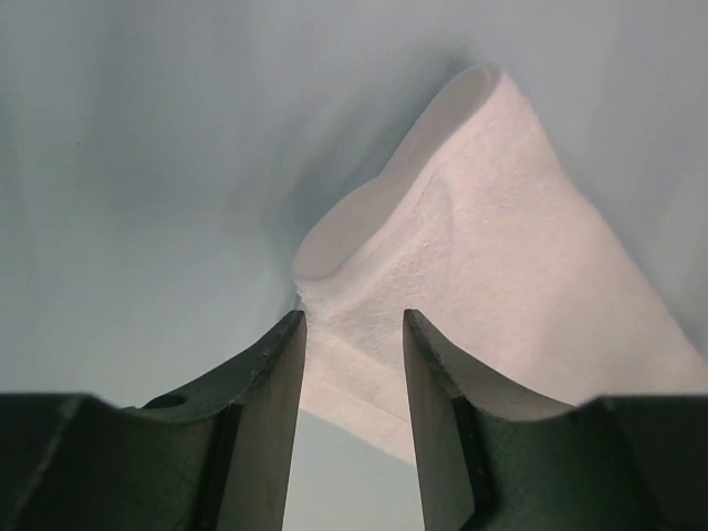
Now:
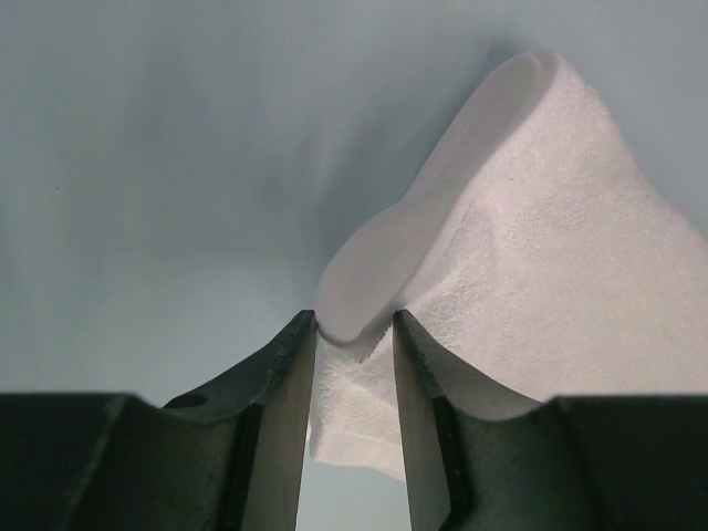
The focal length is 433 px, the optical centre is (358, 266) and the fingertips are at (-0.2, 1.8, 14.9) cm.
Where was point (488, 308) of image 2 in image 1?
[446, 268]
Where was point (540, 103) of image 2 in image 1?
[489, 99]
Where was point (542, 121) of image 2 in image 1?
[490, 114]
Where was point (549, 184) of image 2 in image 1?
[494, 170]
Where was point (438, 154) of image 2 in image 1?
[406, 143]
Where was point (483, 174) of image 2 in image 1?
[445, 149]
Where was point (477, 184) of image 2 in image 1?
[440, 156]
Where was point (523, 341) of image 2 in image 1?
[473, 305]
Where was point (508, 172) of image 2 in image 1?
[464, 151]
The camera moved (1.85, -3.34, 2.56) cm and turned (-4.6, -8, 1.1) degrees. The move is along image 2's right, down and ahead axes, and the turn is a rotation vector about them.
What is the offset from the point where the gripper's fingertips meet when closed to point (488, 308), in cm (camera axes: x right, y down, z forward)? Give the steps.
Match in image 1: (446, 268)
Lens distortion: small
With the camera's turn undone = (446, 268) rotated by (4.6, 8, -1.1) degrees = (511, 230)
Parallax in y = 230 - 308 = -78 px
Pixels from centre = 230 - 266 = -36 px
Depth = (focal length * move down - pixels from centre * move ahead) / parallax = (433 * (-3.34) - (-36) * 2.56) / (-78) = (-1446.22 - (-92.16)) / (-78) = -1354.06 / (-78) = 17.4 cm
Right of the camera = (x - centre x) * depth / focal length = (488 - 358) * 17.4 / 433 = 5.2 cm
Down from the camera = (y - centre y) * depth / focal length = (308 - 266) * 17.4 / 433 = 1.7 cm
Offset = (right, down, depth) - fingertips = (5.2, 1.7, 17.4) - (-0.2, 1.8, 14.9) = (5.4, -0.1, 2.5) cm
Would closing now pinch that exact spot? no
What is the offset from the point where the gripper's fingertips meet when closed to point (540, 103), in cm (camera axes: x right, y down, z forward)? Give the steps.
Match in image 1: (489, 99)
Lens distortion: small
With the camera's turn undone = (489, 99) rotated by (4.6, 8, -1.1) degrees = (561, 44)
Parallax in y = 44 - 103 = -59 px
Pixels from centre = 44 - 266 = -222 px
Depth = (focal length * move down - pixels from centre * move ahead) / parallax = (433 * (-3.34) - (-222) * 2.56) / (-59) = (-1446.22 - (-568.32)) / (-59) = -877.9 / (-59) = 14.9 cm
Right of the camera = (x - centre x) * depth / focal length = (540 - 358) * 14.9 / 433 = 6.3 cm
Down from the camera = (y - centre y) * depth / focal length = (103 - 266) * 14.9 / 433 = -5.6 cm
Offset = (right, down, depth) - fingertips = (6.3, -5.6, 14.9) - (-0.2, 1.8, 14.9) = (6.5, -7.4, 0.0) cm
Would closing now pinch that exact spot? no
